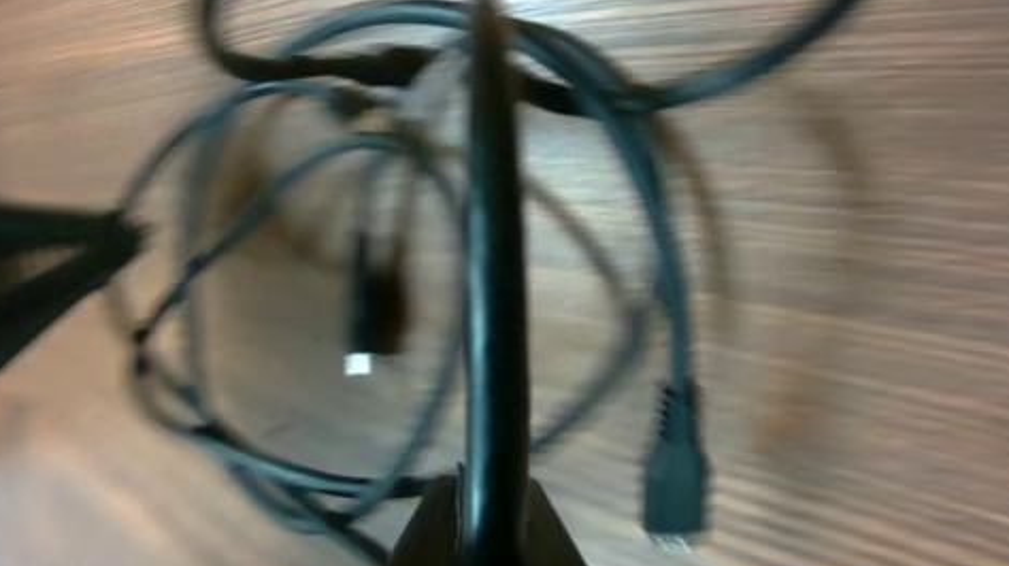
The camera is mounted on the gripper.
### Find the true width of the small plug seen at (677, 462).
1.6 cm

